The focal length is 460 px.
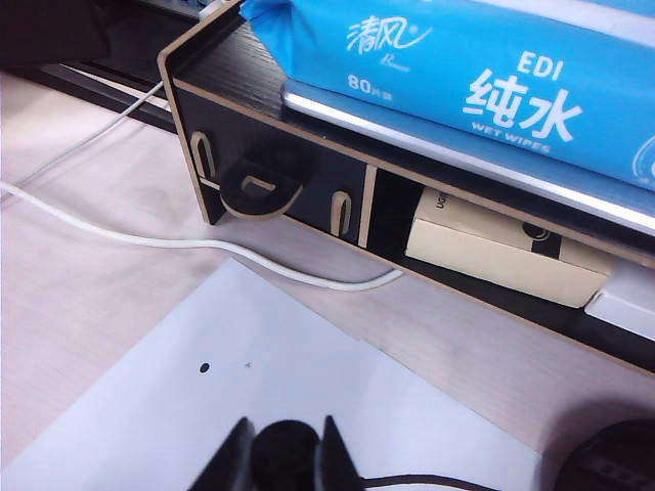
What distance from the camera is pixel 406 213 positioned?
23.5 cm

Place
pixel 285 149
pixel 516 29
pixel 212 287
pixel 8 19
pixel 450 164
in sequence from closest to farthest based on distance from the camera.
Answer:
1. pixel 516 29
2. pixel 450 164
3. pixel 285 149
4. pixel 212 287
5. pixel 8 19

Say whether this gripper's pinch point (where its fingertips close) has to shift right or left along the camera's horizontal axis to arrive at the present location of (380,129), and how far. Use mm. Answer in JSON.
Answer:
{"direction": "right", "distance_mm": 28}

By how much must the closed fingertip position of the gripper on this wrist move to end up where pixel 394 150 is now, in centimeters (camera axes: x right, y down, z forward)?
(3.4, -7.6, 9.7)

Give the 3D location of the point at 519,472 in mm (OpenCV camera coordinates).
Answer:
(88, 109, 223)

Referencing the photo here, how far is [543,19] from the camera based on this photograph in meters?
0.156

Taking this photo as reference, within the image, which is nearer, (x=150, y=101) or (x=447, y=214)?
(x=447, y=214)

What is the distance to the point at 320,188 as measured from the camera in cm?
22.4

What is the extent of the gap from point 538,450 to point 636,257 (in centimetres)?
11.3

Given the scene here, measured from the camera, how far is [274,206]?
0.222 m

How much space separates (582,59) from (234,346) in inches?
8.11

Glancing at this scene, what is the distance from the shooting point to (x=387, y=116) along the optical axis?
7.40 inches

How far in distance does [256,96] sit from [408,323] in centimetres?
14.8

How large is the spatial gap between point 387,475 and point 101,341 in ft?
0.543

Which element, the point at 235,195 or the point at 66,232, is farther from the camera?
the point at 66,232

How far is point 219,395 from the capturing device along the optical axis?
0.240 m

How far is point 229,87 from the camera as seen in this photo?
0.214 m

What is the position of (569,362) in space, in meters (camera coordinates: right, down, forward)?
(0.130, 0.065, 0.257)

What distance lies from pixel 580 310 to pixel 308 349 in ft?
0.459

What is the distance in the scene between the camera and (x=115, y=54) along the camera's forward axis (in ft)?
1.351

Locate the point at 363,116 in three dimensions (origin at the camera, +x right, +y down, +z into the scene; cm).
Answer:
(1.2, -5.2, 19.0)

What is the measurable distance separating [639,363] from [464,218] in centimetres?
10.4

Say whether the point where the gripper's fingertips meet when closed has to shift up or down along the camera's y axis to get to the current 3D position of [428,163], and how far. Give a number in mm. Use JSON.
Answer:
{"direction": "up", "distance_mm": 70}

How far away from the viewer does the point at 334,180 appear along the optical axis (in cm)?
21.6

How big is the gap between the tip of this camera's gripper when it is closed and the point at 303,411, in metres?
0.148

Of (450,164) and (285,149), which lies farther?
(285,149)

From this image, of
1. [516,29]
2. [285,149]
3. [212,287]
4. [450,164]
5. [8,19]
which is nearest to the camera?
[516,29]
